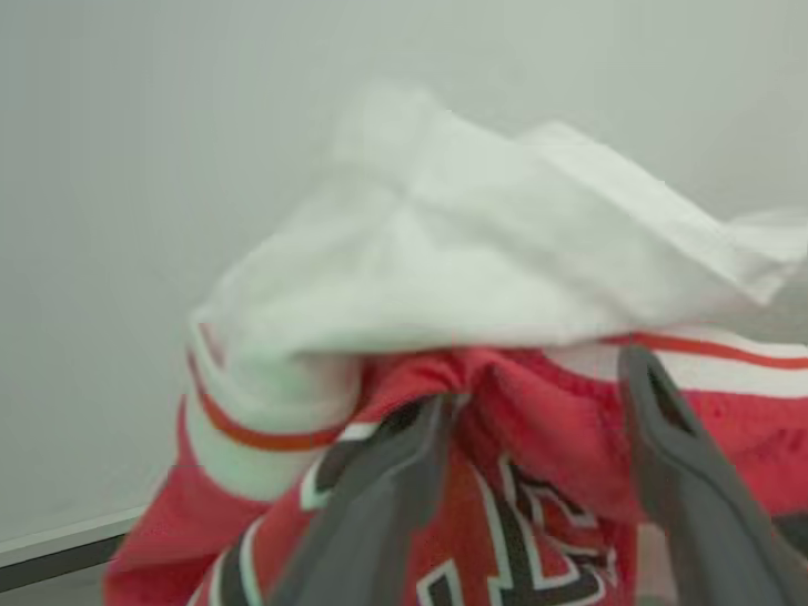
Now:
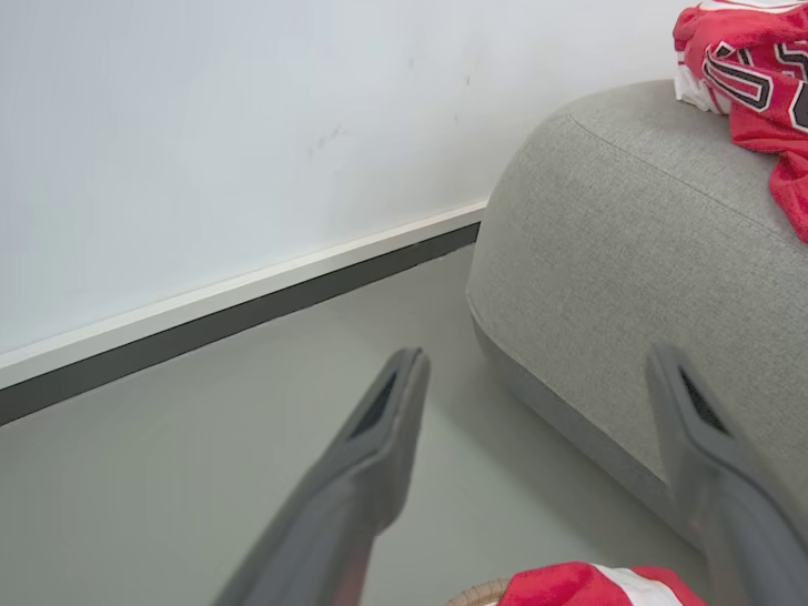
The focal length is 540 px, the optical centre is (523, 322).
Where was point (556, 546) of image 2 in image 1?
out of view
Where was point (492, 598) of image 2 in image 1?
out of view
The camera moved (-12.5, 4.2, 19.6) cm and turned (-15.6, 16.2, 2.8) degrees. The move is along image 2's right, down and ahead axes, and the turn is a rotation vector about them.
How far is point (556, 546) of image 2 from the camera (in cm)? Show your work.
Same point in image 1: out of view, so can't triangulate
Estimated depth ≈ 49.7 cm
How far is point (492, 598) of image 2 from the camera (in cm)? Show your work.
Same point in image 1: out of view, so can't triangulate
Estimated depth ≈ 31.0 cm
